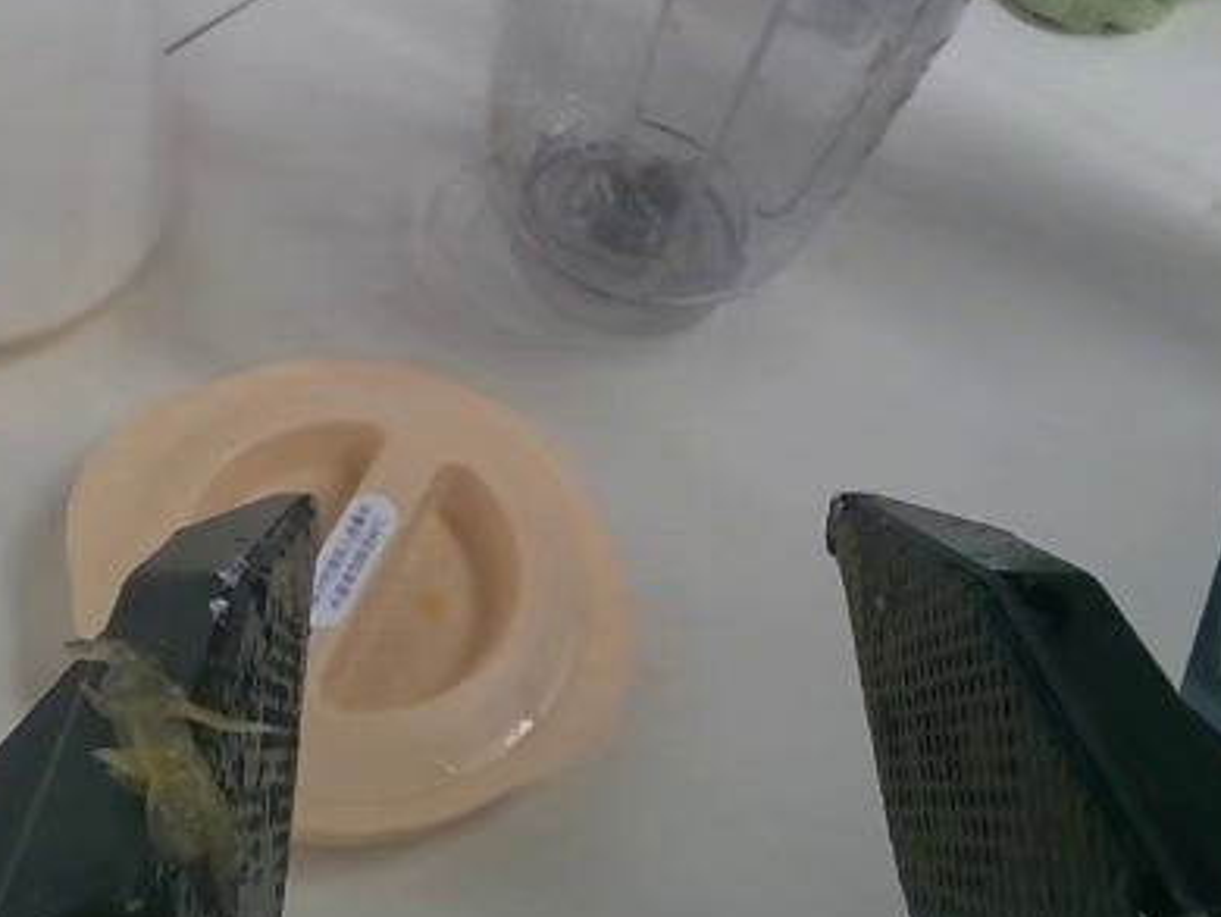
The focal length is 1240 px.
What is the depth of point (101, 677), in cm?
6.9
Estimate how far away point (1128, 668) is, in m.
0.068
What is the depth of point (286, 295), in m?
0.370
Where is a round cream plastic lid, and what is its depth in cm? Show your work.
Location: (471, 646)
Endpoints: (171, 401), (558, 766)
Span in pixels = √((558 − 171)² + (766 − 401)²) = 532 px
True span ≈ 13.3 cm
Distance from the camera = focal length × true span / span in pixels = 1240 × 13.3 / 532 = 31.0 cm
